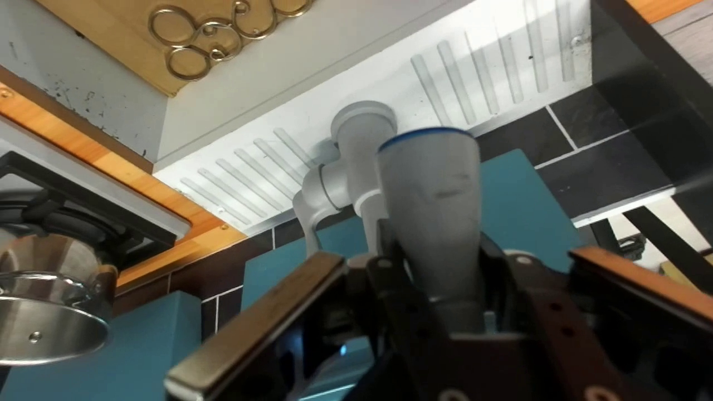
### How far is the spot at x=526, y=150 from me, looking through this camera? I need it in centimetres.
31 centimetres

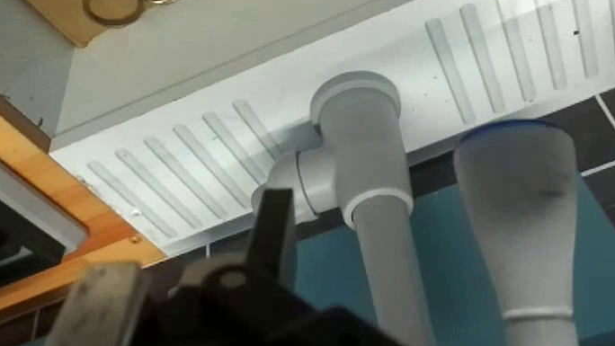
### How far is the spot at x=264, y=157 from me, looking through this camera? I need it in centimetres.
39 centimetres

